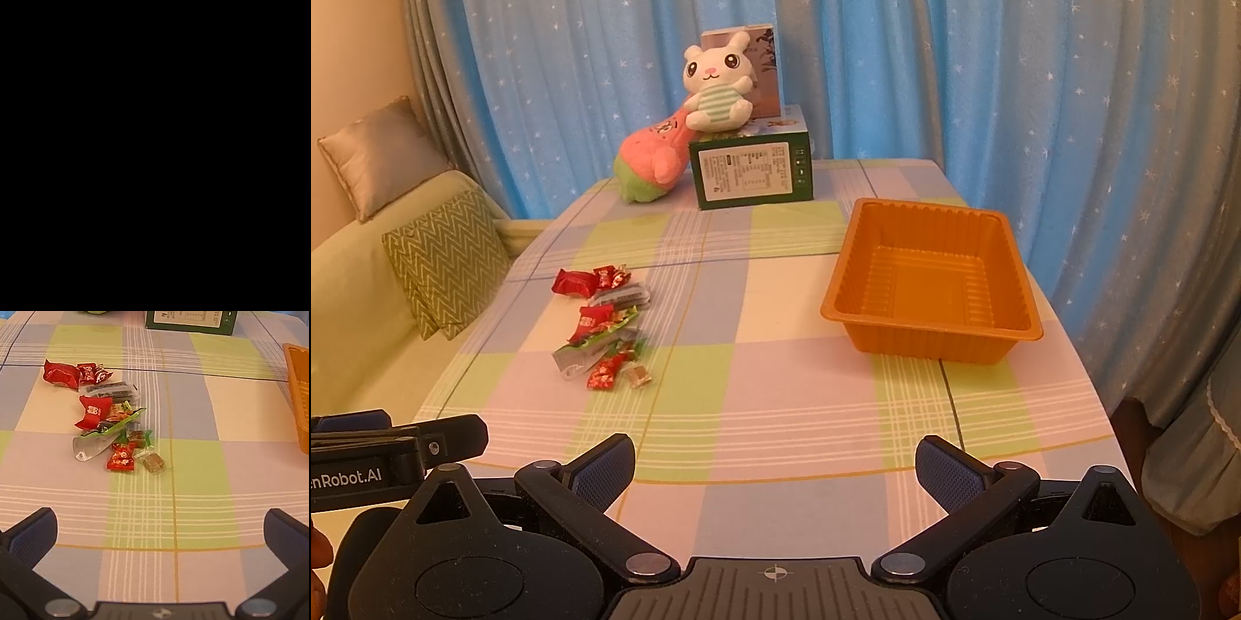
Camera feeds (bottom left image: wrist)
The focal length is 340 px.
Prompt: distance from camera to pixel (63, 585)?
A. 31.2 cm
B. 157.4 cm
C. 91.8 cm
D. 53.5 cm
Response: A

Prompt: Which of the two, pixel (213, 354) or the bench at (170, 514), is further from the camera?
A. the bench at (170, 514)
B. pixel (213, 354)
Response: B

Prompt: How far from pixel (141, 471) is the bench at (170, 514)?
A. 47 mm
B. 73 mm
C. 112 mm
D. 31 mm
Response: B

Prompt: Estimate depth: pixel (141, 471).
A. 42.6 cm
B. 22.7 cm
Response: A

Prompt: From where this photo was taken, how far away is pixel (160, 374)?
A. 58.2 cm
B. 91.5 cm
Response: A

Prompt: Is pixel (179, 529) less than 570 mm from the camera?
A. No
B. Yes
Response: B

